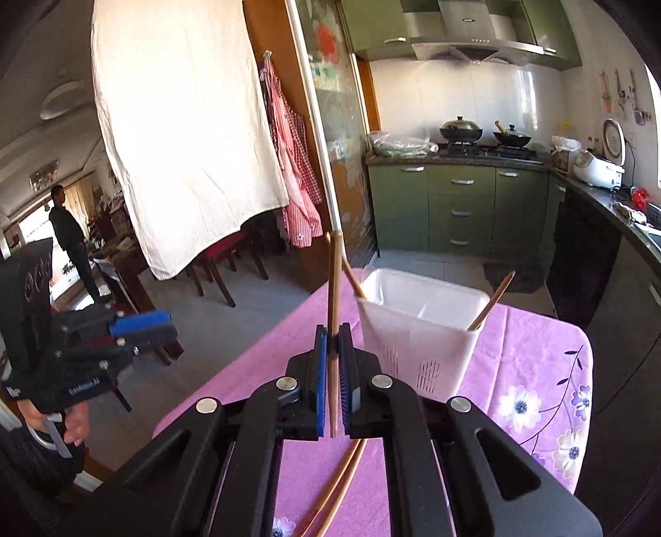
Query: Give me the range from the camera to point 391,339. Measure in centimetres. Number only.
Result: 27.7
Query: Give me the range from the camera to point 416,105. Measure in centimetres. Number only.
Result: 165.7
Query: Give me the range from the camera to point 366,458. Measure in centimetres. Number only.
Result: 24.9
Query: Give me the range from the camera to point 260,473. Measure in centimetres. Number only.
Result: 4.5
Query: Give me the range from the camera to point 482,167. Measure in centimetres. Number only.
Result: 128.6
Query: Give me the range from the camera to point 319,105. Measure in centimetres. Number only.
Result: 108.5
